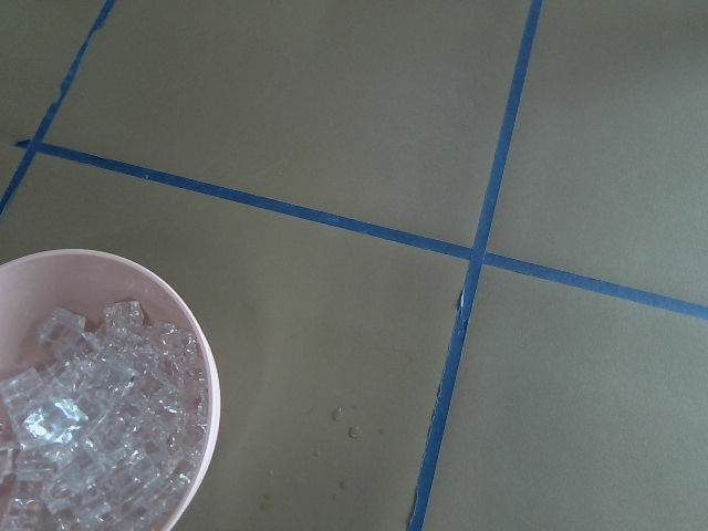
Operator: Tell me how far into the scene the spot at pixel x=470, y=377 sits, measured from the camera. I need it in metres. Leave out the unit.
Robot: 0.383
Operator: i need the depth for the spot at pixel x=112, y=136
I need it in metres. Leave out the unit.
Robot: 0.459
Operator: How far into the scene is the spot at pixel x=413, y=129, counting from the camera, in metres? Leave out the unit.
Robot: 0.446
Operator: which of the spot at pixel x=644, y=399 and the spot at pixel x=314, y=189 does the camera see from farther away
Robot: spot at pixel x=314, y=189
Operator: Compute the depth of the spot at pixel x=184, y=249 in camera coordinates. I need it in metres. Leave out the unit.
Robot: 0.424
Operator: The spot at pixel x=529, y=491 is how far from the camera, in metres? Leave out the unit.
Robot: 0.358
